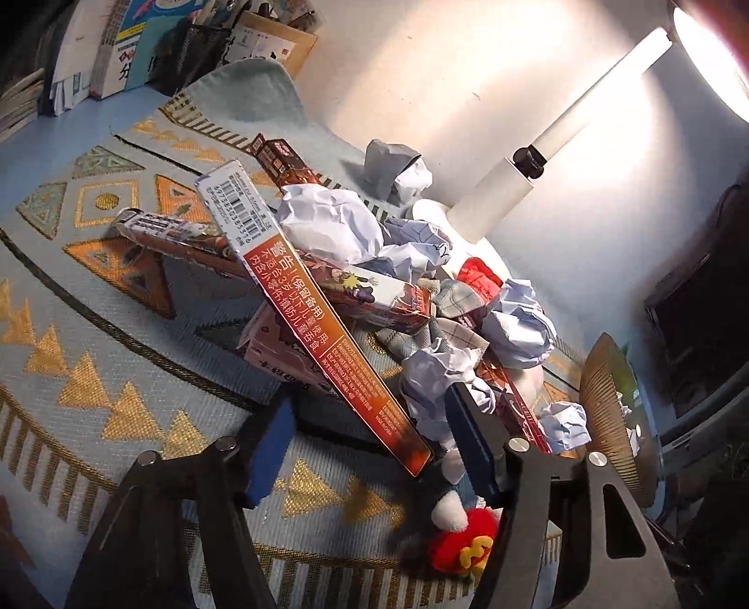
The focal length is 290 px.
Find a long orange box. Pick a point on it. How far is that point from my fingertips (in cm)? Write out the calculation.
Where the fingertips would meet: at (370, 388), depth ~ 13.1 cm
Long orange box: at (327, 319), depth ~ 10.3 cm
Forward = object depth - fingertip depth = 10.3 - 13.1 = -2.8 cm
Right of the fingertips ~ -1.5 cm
Down from the fingertips ~ -3.3 cm
Distance = sqrt(forward**2 + right**2 + down**2) = sqrt((-2.8)**2 + (-1.5)**2 + (-3.3)**2) = 4.6 cm
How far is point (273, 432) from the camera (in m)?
0.084
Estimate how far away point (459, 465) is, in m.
0.110
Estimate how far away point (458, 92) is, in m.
0.255
